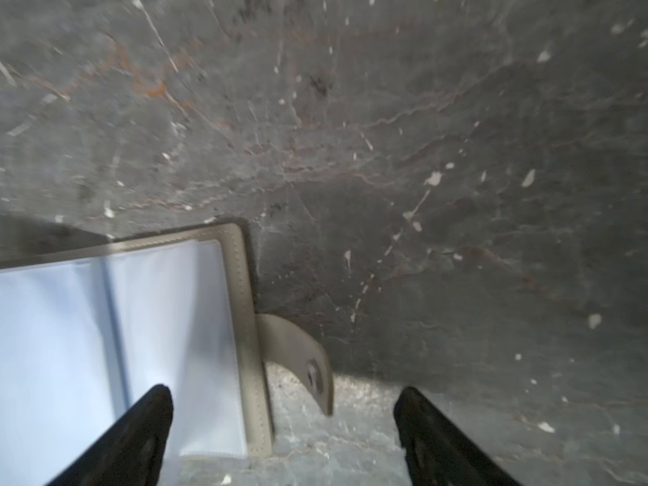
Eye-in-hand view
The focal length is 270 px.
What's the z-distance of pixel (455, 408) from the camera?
Looks like 13.1 cm.
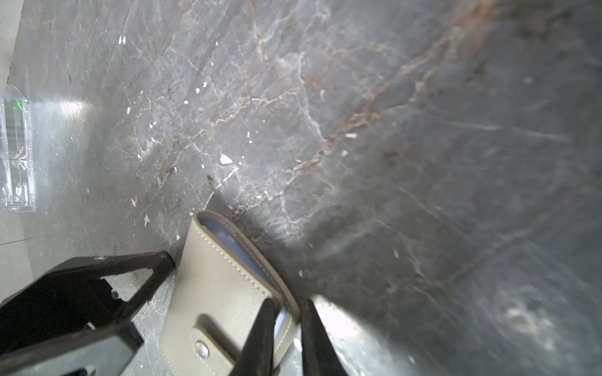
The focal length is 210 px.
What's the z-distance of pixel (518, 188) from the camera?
Looks like 6.4 cm.
